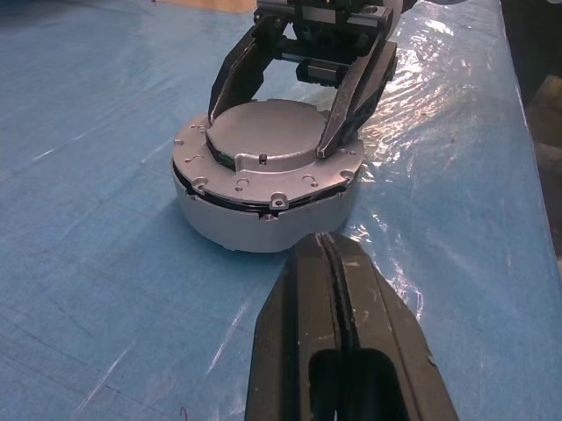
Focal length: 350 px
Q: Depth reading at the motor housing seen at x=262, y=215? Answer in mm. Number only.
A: 140
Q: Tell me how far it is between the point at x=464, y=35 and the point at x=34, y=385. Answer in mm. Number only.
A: 563
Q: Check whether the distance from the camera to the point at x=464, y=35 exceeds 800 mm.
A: no
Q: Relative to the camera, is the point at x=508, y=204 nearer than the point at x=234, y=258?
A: no
